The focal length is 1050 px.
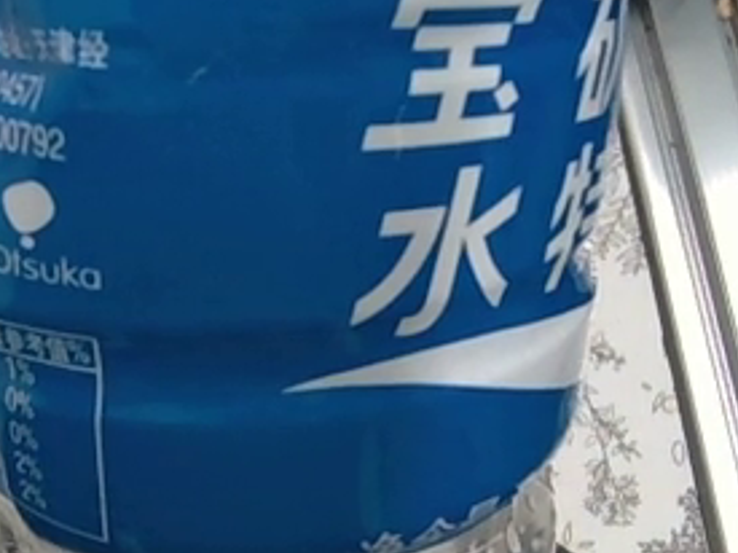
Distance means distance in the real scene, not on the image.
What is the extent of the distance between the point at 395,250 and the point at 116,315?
0.016m

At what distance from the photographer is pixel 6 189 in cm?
5.7

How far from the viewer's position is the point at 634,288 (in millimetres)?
383

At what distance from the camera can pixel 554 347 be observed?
0.071 m

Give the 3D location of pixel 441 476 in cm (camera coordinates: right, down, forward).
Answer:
(0.5, 1.3, 6.8)

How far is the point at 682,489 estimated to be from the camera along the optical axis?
35.6cm

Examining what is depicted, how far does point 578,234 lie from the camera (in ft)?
0.230

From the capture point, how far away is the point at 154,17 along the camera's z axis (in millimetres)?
52

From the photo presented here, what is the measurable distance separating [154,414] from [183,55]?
2.1cm

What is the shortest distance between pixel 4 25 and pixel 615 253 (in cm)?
35.0

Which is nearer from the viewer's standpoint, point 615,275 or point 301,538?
point 301,538

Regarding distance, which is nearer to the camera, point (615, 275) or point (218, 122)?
point (218, 122)

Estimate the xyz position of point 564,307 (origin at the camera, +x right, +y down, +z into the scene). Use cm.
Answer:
(1.3, 0.2, 7.1)

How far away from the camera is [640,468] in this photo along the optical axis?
1.181 ft

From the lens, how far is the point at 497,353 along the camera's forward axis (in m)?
0.067

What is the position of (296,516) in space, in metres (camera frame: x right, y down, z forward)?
(-0.005, 0.015, 0.064)

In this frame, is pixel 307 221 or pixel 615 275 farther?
pixel 615 275

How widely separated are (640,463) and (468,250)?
0.317 m

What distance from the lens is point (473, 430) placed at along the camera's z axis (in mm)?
68
